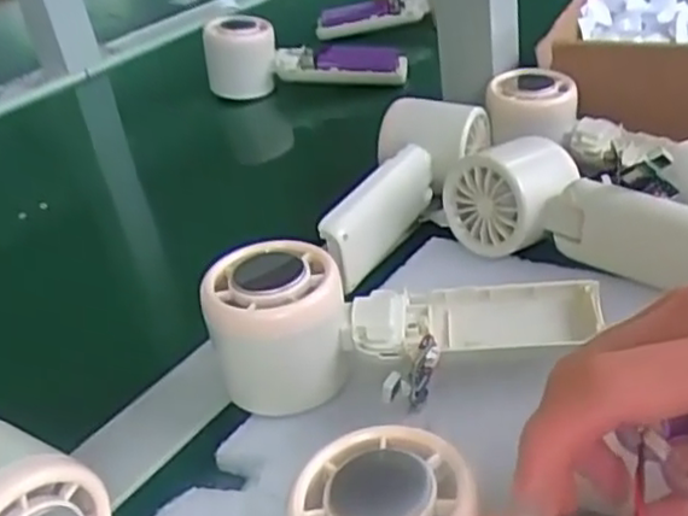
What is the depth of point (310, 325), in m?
0.311
